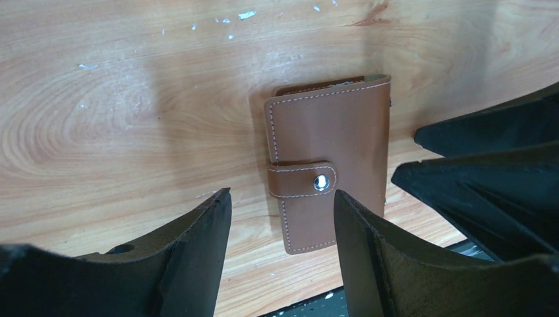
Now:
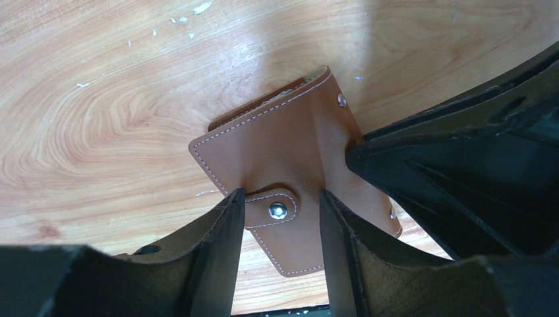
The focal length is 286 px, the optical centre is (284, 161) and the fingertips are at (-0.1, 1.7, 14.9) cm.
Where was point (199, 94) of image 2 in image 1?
[225, 92]
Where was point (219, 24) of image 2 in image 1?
[258, 32]
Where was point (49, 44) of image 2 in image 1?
[56, 14]
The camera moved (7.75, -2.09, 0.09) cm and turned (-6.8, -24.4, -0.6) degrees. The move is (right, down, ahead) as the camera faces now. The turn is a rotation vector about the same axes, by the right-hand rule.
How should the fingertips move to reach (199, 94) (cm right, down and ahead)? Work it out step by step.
Match in image 1: (225, 92)
Lens distortion: small
Corrected for the turn = (225, 92) rotated by (6.8, 24.4, 0.6) degrees = (350, 54)
Disparity in x = 350 - 199 = 151 px
Pixels from centre = 350 - 284 = 66 px
Depth = (focal length * move right - pixels from centre * move ahead) / disparity = (286 * 7.75 - 66 * 0.09) / 151 = (2216.5 - 5.94) / 151 = 2210.56 / 151 = 14.6 cm
Right of the camera = (x - centre x) * depth / focal length = (199 - 284) * 14.6 / 286 = -4.3 cm
Down from the camera = (y - centre y) * depth / focal length = (94 - 161) * 14.6 / 286 = -3.4 cm
From the fingertips = (right, down, depth) - fingertips = (-4.3, -3.4, 14.6) - (-0.1, 1.7, 14.9) = (-4.2, -5.1, -0.3) cm
Between the fingers? no
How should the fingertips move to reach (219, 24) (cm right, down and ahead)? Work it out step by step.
Match in image 1: (258, 32)
Lens distortion: small
Corrected for the turn = (258, 32) rotated by (6.8, 24.4, 0.6) degrees = (388, -20)
Disparity in x = 388 - 219 = 169 px
Pixels from centre = 388 - 284 = 104 px
Depth = (focal length * move right - pixels from centre * move ahead) / disparity = (286 * 7.75 - 104 * 0.09) / 169 = (2216.5 - 9.36) / 169 = 2207.14 / 169 = 13.1 cm
Right of the camera = (x - centre x) * depth / focal length = (219 - 284) * 13.1 / 286 = -3.0 cm
Down from the camera = (y - centre y) * depth / focal length = (24 - 161) * 13.1 / 286 = -6.3 cm
From the fingertips = (right, down, depth) - fingertips = (-3.0, -6.3, 13.1) - (-0.1, 1.7, 14.9) = (-2.9, -8.0, -1.8) cm
Between the fingers? no
